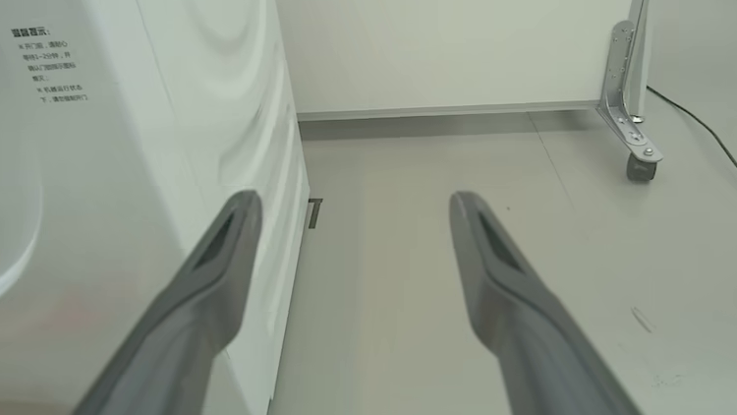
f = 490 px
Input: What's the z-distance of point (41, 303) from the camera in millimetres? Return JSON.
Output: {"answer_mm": 368}
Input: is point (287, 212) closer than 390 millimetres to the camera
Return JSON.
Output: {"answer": false}
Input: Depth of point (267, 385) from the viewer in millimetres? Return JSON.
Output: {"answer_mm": 524}
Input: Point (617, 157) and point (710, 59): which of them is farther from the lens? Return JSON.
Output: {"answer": "point (710, 59)"}
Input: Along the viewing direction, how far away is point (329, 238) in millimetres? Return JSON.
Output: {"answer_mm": 797}
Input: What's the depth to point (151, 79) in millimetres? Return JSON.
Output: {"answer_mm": 298}
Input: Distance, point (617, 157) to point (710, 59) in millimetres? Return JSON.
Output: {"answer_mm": 585}
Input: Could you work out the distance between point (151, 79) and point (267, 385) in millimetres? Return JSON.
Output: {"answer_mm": 359}
